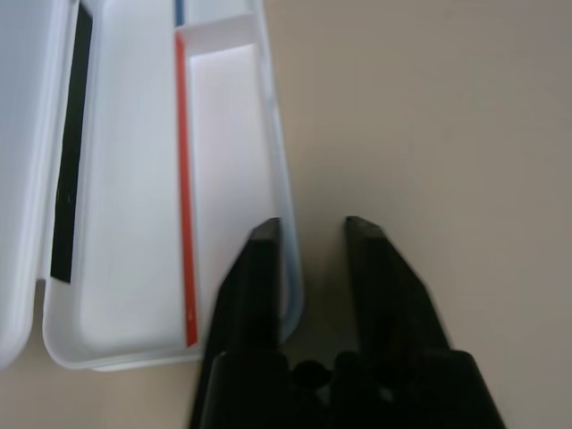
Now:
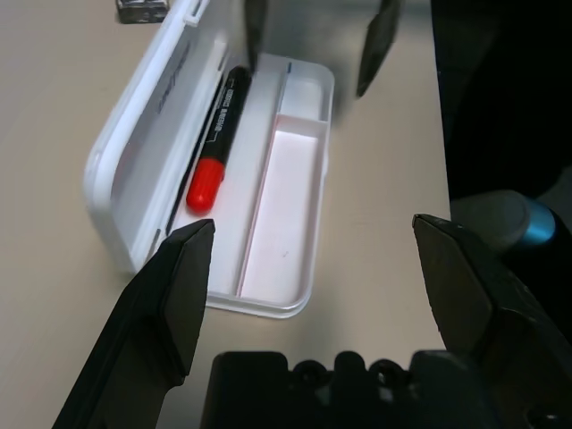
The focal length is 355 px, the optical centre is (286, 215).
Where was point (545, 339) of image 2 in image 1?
on the gripper
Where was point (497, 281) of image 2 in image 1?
on the gripper
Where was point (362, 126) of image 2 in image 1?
out of view
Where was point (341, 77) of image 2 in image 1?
out of view
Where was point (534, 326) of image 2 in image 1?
on the gripper
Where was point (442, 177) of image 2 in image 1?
out of view
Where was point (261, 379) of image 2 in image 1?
on the gripper
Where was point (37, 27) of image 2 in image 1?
out of view
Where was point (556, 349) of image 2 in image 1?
on the gripper
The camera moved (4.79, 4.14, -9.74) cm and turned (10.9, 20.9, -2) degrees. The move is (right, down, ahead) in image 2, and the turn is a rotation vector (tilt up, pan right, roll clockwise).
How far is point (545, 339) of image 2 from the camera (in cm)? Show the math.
In image 1: it moves with the camera, so can't triangulate
Estimated depth ≈ 6.8 cm
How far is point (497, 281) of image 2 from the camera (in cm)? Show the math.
In image 1: it moves with the camera, so can't triangulate
Estimated depth ≈ 8.2 cm
